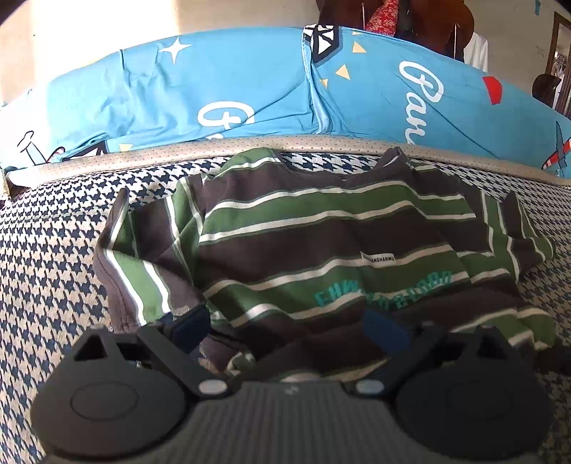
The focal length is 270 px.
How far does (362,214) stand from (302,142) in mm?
146

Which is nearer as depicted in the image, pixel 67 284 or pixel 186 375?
pixel 186 375

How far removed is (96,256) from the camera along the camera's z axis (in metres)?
0.193

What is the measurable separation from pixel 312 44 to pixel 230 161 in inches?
8.08

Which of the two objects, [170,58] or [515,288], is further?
[170,58]

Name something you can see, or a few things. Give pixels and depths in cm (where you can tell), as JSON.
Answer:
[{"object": "bright blue printed quilt", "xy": [249, 82], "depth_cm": 30.8}, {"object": "houndstooth mattress", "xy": [53, 228]}]

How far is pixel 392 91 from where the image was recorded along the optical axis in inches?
12.74

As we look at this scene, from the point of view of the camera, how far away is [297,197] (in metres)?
0.255

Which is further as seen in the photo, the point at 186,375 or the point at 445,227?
the point at 445,227

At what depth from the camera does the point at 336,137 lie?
1.119 ft

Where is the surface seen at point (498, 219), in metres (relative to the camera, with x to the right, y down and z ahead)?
(0.274, -0.034, 0.272)

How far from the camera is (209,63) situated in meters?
0.288

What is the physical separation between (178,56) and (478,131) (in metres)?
0.500

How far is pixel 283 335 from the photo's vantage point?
0.175 m

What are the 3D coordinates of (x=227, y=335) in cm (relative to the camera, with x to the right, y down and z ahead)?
(-4.3, 6.0, 16.8)

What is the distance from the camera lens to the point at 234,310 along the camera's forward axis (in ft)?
0.612

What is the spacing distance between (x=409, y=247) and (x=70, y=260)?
34.8cm

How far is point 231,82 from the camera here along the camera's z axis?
1.001 feet
